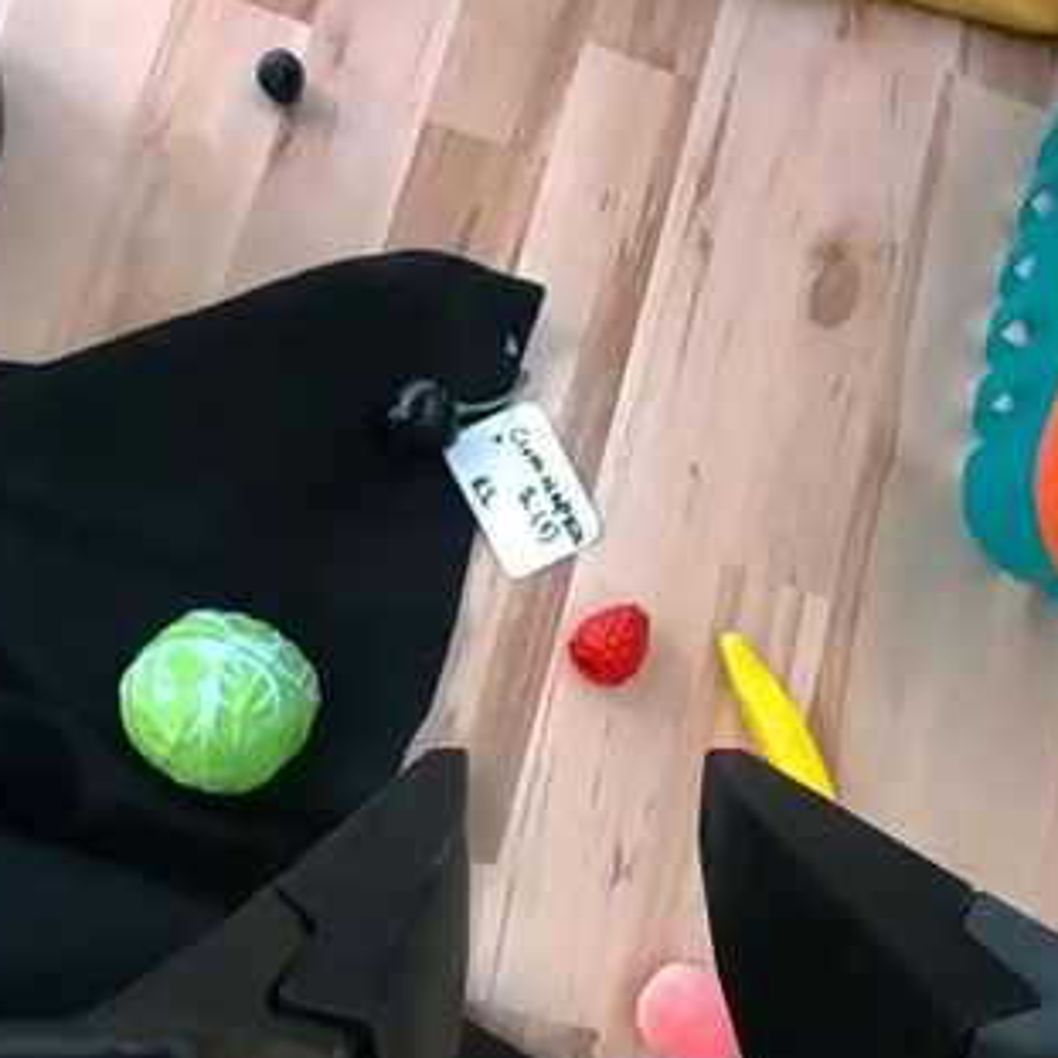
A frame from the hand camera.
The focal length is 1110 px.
### In the camera image, which way does the gripper travel when it goes straight from the red berry over to the yellow pepper located at (770, 709): left or right?
right

### Would a robot that believes the lime-green cabbage ball located at (216, 702) is further left than the yellow pepper located at (770, 709) in this view be mistaken?
no

### A scan reads the image's pixels row by row starting from the bottom. Which does it reach first, the red berry or the pink ball located at (688, 1015)?
the pink ball

### Sweeping your eyes across this photo in one direction, from which side, left or right, should you start so that the pink ball located at (688, 1015) is seen before the lime-green cabbage ball located at (216, 702)?
right

